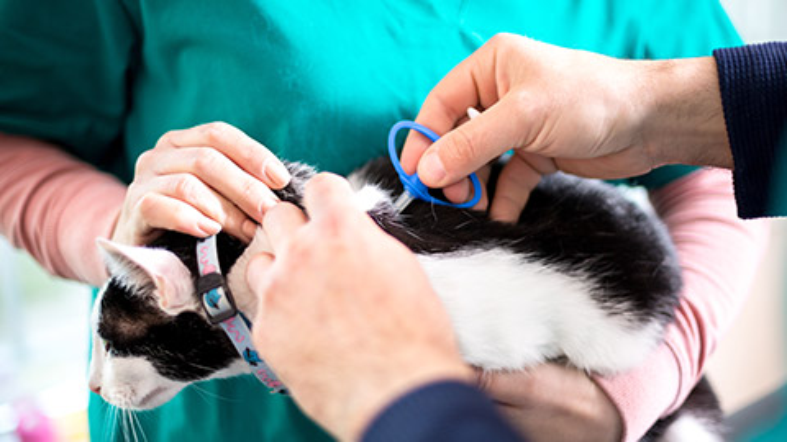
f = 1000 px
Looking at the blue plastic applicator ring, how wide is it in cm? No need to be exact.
3 cm
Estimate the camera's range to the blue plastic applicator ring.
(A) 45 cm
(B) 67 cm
(A) 45 cm
